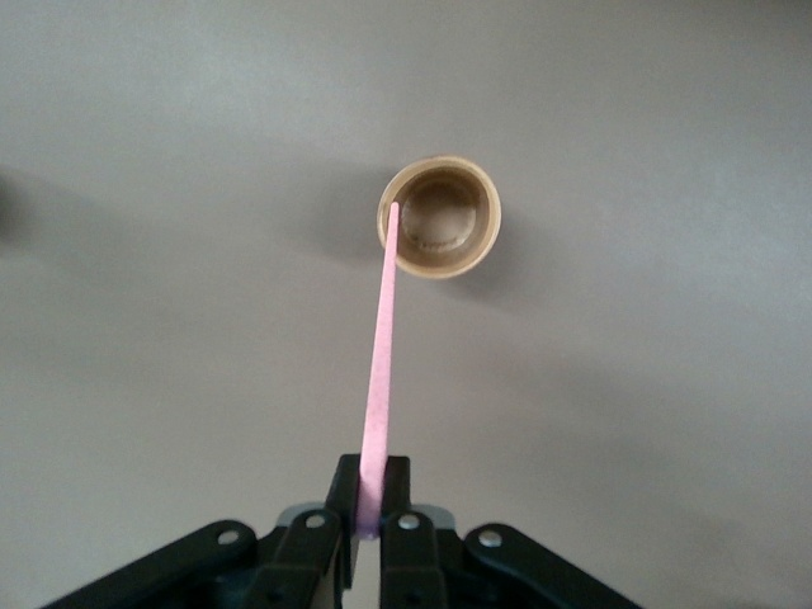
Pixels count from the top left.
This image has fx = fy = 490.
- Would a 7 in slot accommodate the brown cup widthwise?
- yes
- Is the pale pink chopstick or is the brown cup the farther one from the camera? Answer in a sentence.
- The brown cup sits farther back.
